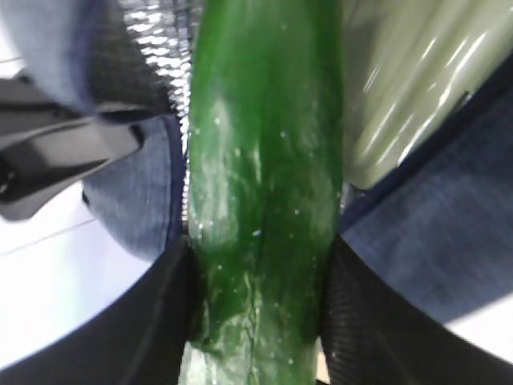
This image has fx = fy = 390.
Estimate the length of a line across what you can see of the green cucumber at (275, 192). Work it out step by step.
Actual span ≈ 3.9 cm
Opposite edges: (188, 189), (339, 195)
Span in the image = √((339 − 188)² + (195 − 189)²) = 151 px
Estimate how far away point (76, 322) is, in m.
1.033
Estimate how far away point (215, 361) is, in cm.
10.3
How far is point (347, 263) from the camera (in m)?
0.096
